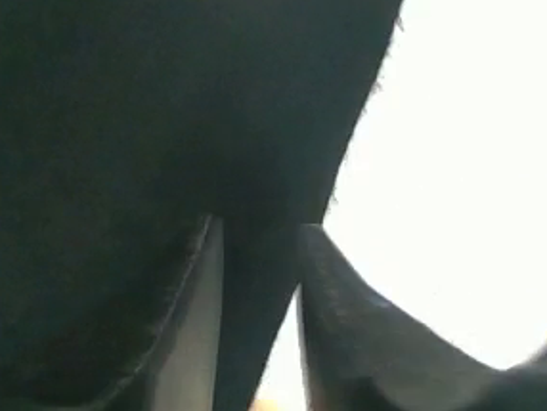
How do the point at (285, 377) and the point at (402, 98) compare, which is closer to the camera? The point at (402, 98)
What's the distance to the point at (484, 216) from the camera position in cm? 19.3 centimetres
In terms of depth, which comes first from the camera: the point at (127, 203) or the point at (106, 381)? The point at (106, 381)
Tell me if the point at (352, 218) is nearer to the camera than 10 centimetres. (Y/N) N
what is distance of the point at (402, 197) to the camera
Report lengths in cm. 18.4 centimetres
